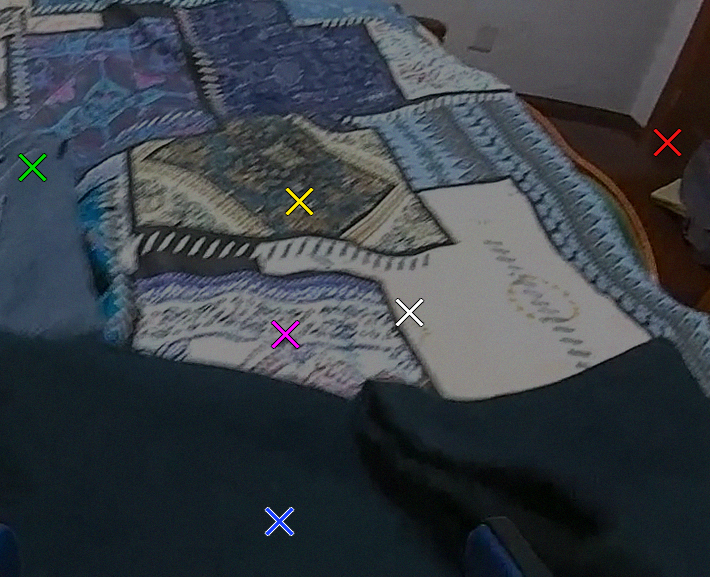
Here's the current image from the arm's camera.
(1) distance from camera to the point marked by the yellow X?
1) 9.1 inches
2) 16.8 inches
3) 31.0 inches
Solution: 2
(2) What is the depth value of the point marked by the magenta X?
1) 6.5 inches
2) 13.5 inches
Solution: 2
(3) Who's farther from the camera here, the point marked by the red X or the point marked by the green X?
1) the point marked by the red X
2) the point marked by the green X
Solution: 1
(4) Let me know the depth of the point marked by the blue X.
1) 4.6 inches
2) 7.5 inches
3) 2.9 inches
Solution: 2
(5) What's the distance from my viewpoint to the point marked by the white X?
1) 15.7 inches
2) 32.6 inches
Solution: 1
